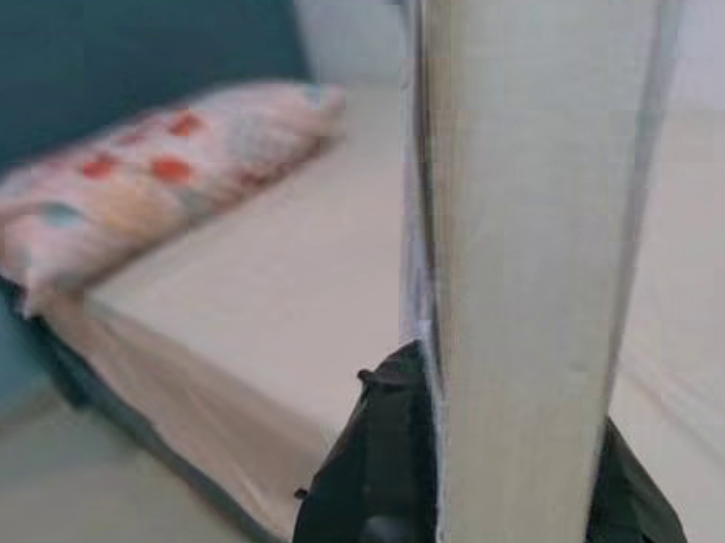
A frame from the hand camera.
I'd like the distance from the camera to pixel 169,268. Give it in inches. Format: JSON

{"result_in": 38.7}

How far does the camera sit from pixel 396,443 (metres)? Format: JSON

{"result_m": 0.074}

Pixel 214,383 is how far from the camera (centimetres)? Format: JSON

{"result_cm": 77.2}

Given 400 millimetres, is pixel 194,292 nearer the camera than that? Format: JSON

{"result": false}

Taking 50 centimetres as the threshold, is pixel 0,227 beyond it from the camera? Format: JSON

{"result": true}

